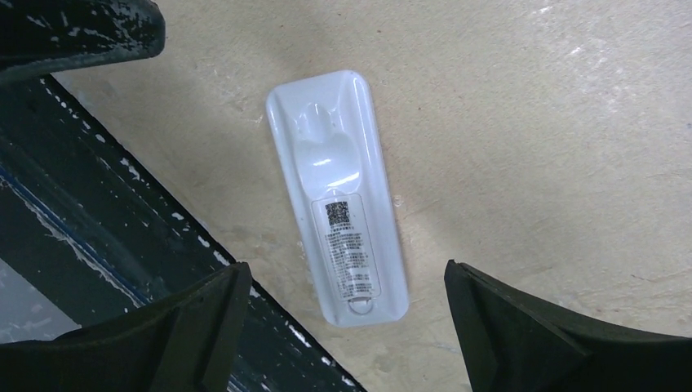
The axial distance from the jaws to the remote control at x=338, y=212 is 3 cm.
